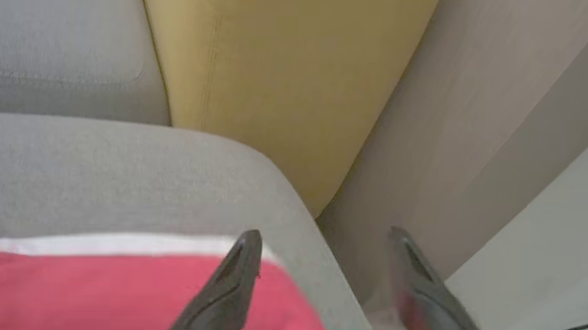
Estimate how far from the lens the yellow backrest at pixel (293, 51) is. -> Around 402 mm.
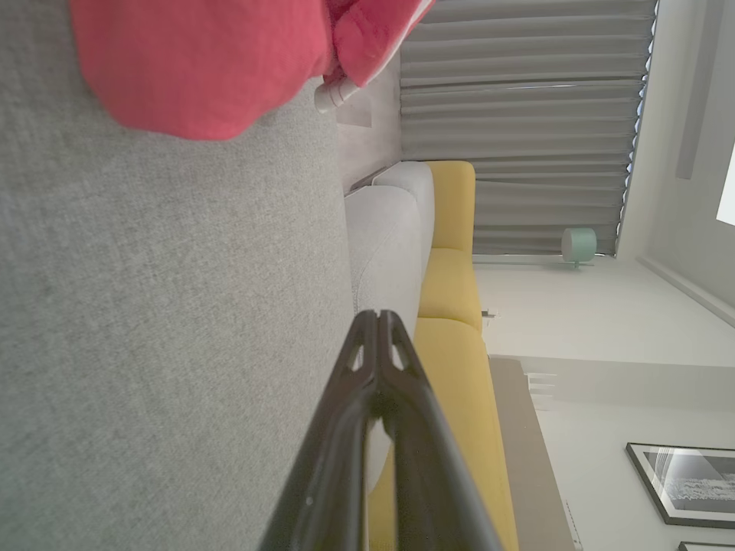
Estimate how far from the lens the sofa at pixel (451, 291) is. -> Around 2062 mm.
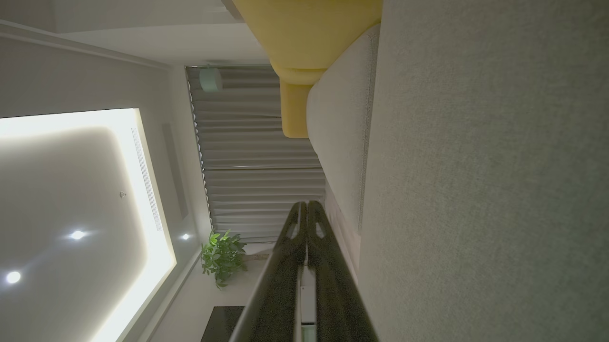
Estimate how far from the lens the plant at pixel (221, 256) is. -> Around 3388 mm.
